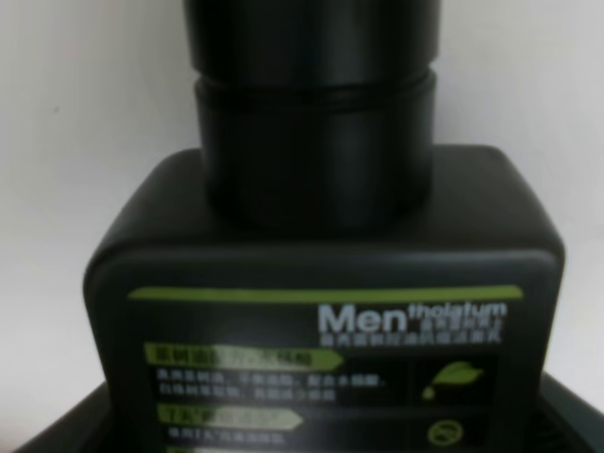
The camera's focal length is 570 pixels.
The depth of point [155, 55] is 13.5 cm.
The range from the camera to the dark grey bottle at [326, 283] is 7.5 cm.
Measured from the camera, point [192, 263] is 7.5 cm away.
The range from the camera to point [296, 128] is 7.3 cm.
